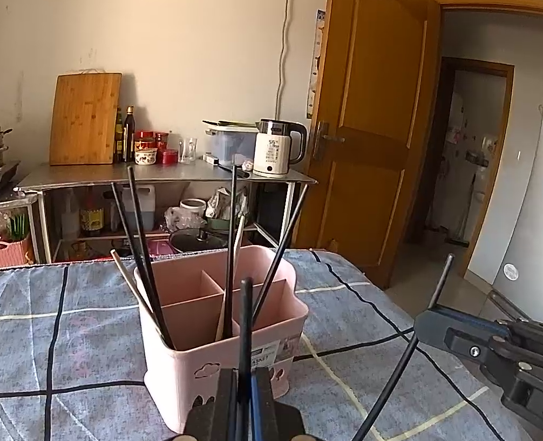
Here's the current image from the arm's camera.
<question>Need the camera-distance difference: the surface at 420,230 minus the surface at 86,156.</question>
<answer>199 cm</answer>
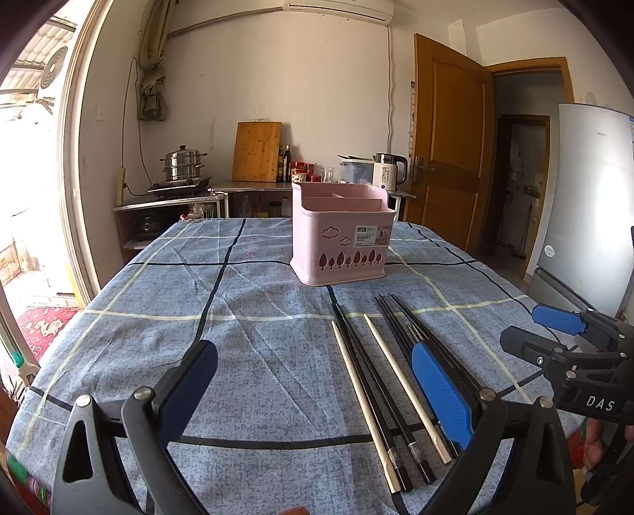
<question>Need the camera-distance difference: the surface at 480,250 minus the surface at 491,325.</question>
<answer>232 cm</answer>
